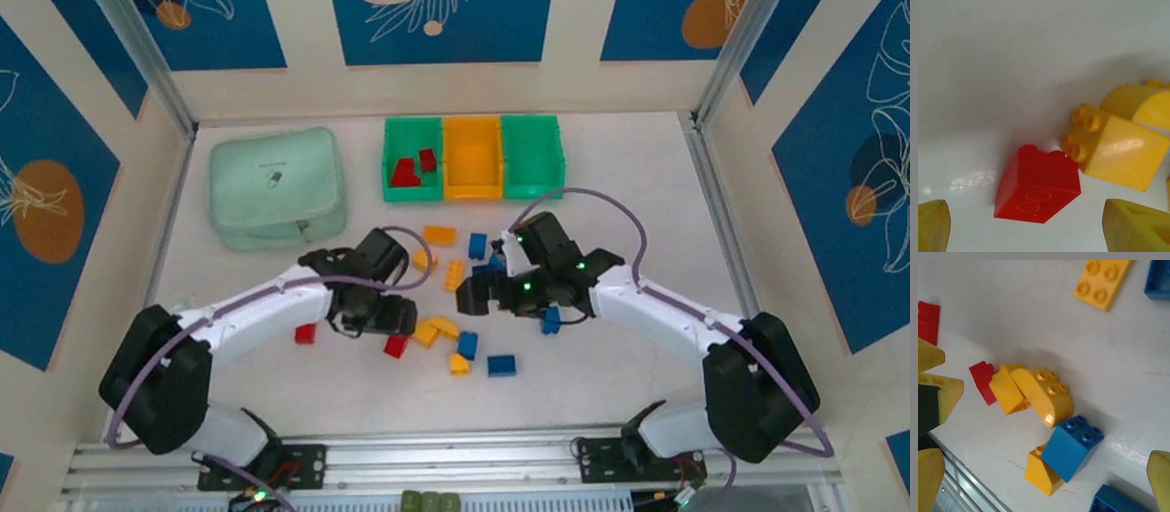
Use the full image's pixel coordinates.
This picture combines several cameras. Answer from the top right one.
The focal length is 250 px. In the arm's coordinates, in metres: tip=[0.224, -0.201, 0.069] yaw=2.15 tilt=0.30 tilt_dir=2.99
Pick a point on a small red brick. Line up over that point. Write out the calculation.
Small red brick: at (1037, 187)
Where the gripper would land: (1016, 185)
Offset right in the image ≈ 0.009 m
Offset up in the image ≈ 0.000 m
Image right, in the arm's axes = (cos(yaw), sin(yaw)) = (cos(2.15), sin(2.15)) = (-0.547, 0.837)
Image up, in the arm's axes = (-sin(yaw), cos(yaw)) = (-0.837, -0.547)
Move = offset right · image right + offset up · image up = 0.009 · (-0.547, 0.837) + 0.000 · (-0.837, -0.547) = (-0.005, 0.008) m
Target = tip + move = (0.224, -0.201) + (-0.005, 0.008) = (0.219, -0.193) m
Distance to move = √((-0.005)² + 0.008²) = 0.009 m
Lined up before moving (within 0.02 m)? 0.009 < 0.02, so yes
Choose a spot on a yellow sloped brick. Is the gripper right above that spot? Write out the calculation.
Yellow sloped brick: at (1116, 149)
Where the gripper would land: (1016, 185)
Offset right in the image ≈ 0.048 m
Offset up in the image ≈ 0.015 m
Image right, in the arm's axes = (cos(yaw), sin(yaw)) = (cos(2.15), sin(2.15)) = (-0.547, 0.837)
Image up, in the arm's axes = (-sin(yaw), cos(yaw)) = (-0.837, -0.547)
Move = offset right · image right + offset up · image up = 0.048 · (-0.547, 0.837) + 0.015 · (-0.837, -0.547) = (-0.039, 0.032) m
Target = tip + move = (0.224, -0.201) + (-0.039, 0.032) = (0.185, -0.169) m
Distance to move = √((-0.039)² + 0.032²) = 0.050 m
Lined up (within 0.02 m)? 0.050 ≥ 0.02, so no
